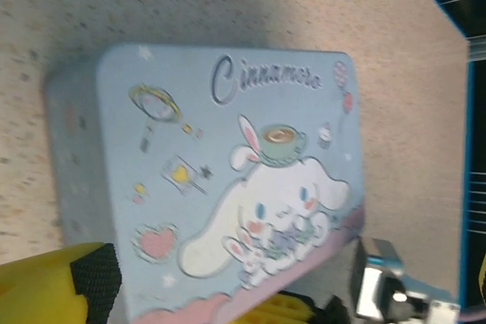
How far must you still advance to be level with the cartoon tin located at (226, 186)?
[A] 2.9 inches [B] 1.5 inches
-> [A]
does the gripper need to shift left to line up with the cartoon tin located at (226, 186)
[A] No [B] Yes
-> [B]
